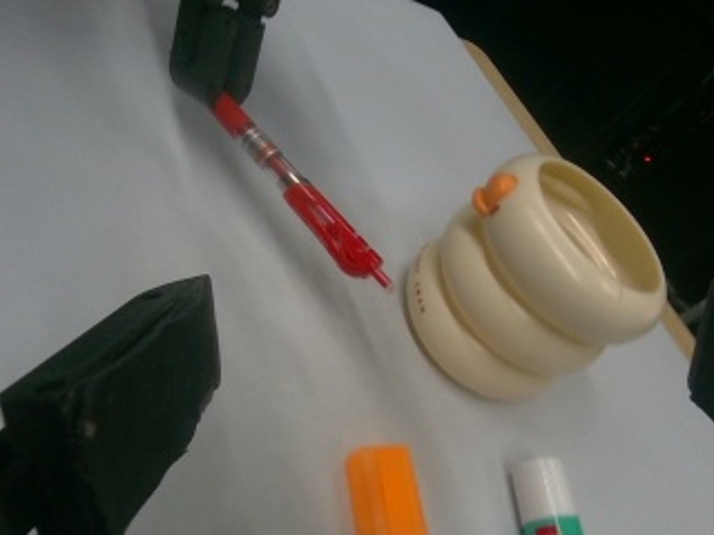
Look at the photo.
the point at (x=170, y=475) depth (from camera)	0.169m
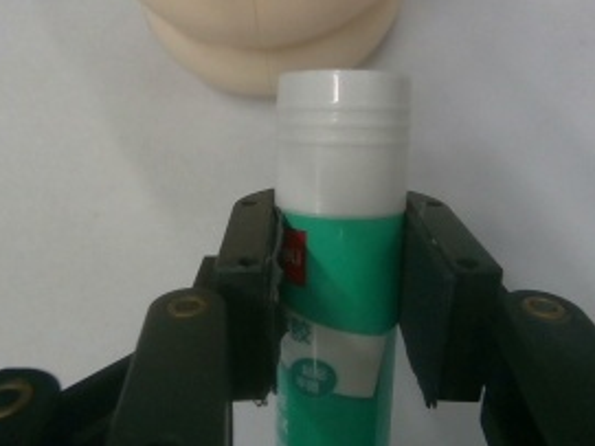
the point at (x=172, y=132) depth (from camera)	0.188m
